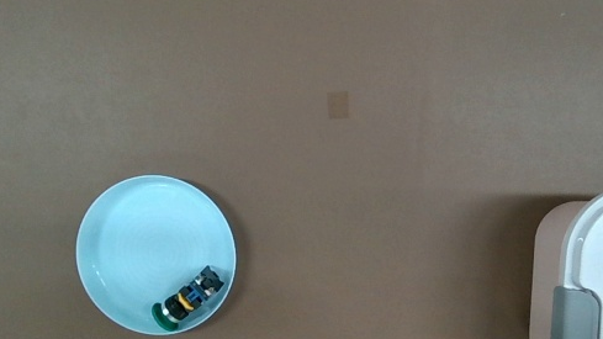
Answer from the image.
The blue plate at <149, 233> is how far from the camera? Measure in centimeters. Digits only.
55.9
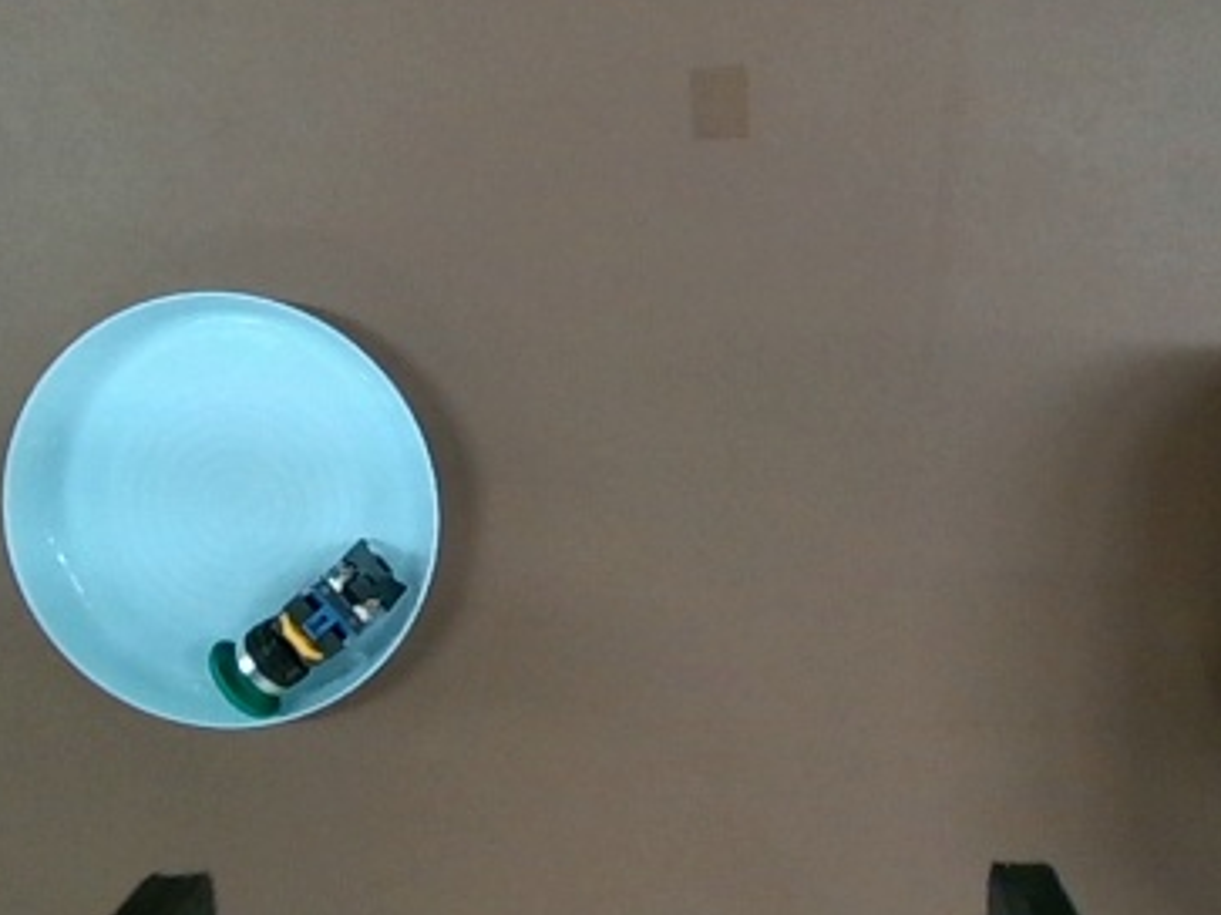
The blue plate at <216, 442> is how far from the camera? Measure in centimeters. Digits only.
55.8
